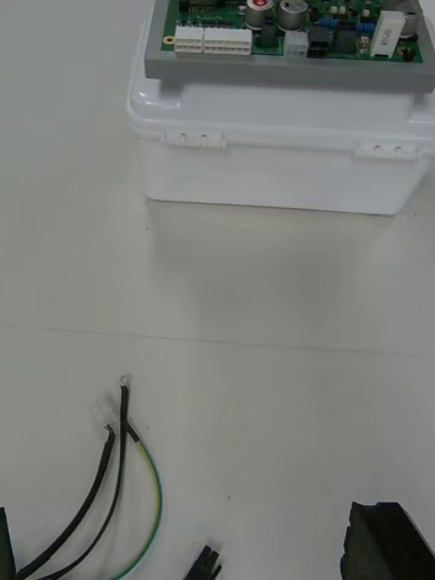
> Say which is more distant from the camera: the surface at column 300, row 455 or the surface at column 114, row 299.
the surface at column 114, row 299
> Estimate the distance from the camera to the surface at column 418, row 353. (Unit: m)
0.386 metres
> Is the gap between the camera and the surface at column 264, row 92 smaller than 0.2 metres? (Y/N)
N
> Please report the distance between the lens and the surface at column 431, row 464. (Unit: m)
0.340 metres
> How far are the surface at column 418, row 353 and the surface at column 255, row 77 from each other (m)?
0.241 metres
> Tell me how far into the scene the surface at column 390, row 124 sits, measured from the camera. (Unit: m)
0.354 metres
> Camera-to-surface at column 255, row 77 range (m)?
0.328 metres
